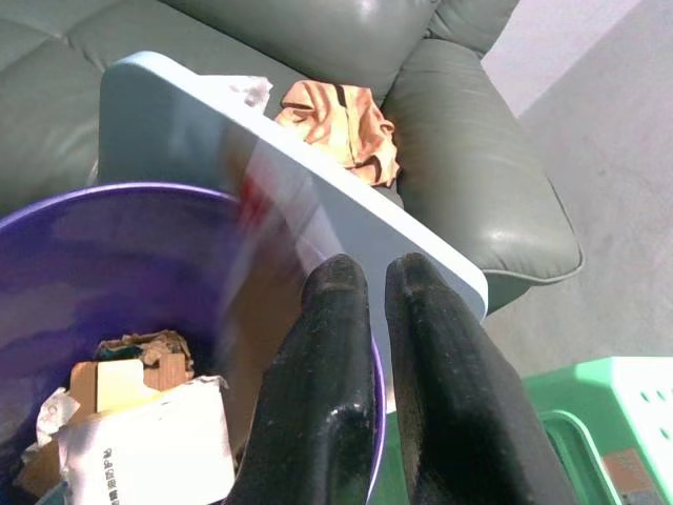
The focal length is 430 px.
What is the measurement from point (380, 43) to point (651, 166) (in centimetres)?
64.7

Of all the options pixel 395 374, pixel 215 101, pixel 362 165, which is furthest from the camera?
pixel 362 165

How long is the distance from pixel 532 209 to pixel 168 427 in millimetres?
574

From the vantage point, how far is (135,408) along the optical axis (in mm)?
421

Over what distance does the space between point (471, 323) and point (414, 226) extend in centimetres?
29.5

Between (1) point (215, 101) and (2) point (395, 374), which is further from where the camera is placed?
(1) point (215, 101)

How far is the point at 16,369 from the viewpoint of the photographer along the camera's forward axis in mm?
350

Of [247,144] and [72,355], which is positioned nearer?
[247,144]

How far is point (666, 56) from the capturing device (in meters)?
0.987

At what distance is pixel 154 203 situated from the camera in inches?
13.03

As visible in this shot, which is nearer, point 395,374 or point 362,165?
point 395,374

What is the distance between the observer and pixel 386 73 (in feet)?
2.956

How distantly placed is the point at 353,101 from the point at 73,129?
486 mm

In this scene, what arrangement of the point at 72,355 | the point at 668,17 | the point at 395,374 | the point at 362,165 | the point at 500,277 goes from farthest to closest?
1. the point at 668,17
2. the point at 362,165
3. the point at 500,277
4. the point at 72,355
5. the point at 395,374

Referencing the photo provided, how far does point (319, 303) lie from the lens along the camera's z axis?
0.074 meters

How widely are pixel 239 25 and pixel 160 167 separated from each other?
0.577 metres

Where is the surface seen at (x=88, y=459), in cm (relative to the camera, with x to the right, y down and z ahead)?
(-21.2, 18.4, 36.9)

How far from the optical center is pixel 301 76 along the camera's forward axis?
86.2cm

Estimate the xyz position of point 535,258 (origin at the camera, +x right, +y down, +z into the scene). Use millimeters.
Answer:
(290, 16, 613)

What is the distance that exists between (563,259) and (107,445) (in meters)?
0.618

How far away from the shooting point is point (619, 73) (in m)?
1.082

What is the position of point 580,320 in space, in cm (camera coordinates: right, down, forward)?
(54.9, 16.3, 94.3)

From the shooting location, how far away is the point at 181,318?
459 millimetres
